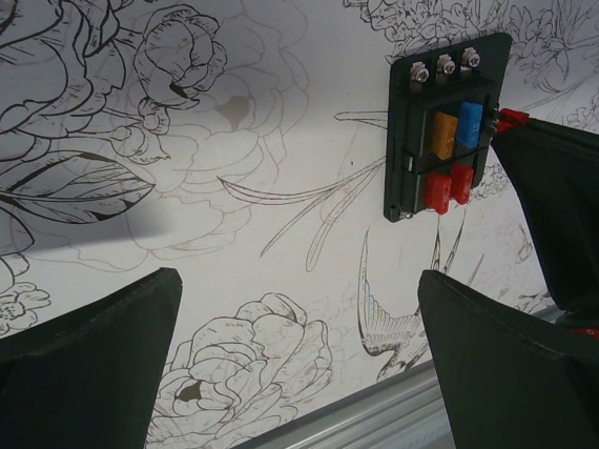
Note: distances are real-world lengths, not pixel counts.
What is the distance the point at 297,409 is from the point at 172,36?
9.86 inches

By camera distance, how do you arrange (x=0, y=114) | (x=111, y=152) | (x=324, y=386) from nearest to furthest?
(x=0, y=114), (x=111, y=152), (x=324, y=386)

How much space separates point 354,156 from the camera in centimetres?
19.3

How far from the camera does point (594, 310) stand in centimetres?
15.9

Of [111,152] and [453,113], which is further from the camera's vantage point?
[453,113]

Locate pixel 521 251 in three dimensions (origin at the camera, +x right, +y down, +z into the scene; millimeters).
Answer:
(184, 23, 337)

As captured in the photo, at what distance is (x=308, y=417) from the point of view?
0.30 metres

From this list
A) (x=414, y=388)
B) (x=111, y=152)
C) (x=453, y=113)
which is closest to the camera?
(x=111, y=152)

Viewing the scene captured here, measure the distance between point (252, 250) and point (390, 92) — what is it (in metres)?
0.10

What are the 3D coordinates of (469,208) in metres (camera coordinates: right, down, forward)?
(0.110, -0.010, 0.264)

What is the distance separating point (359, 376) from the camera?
1.013 feet

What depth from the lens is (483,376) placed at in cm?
9.8

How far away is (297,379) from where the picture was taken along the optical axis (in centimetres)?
26.7

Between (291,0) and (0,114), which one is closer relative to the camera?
(0,114)

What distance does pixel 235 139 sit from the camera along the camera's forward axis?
0.16m

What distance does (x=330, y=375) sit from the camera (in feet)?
0.94

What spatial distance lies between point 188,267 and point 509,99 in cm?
19.3

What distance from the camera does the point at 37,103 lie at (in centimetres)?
12.1

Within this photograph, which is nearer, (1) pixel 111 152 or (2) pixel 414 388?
(1) pixel 111 152

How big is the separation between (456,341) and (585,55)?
22.2 cm

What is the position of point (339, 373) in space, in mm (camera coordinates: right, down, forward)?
(29, 106, 292)

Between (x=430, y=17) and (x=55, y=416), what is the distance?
18.7 cm

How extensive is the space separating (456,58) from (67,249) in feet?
0.59
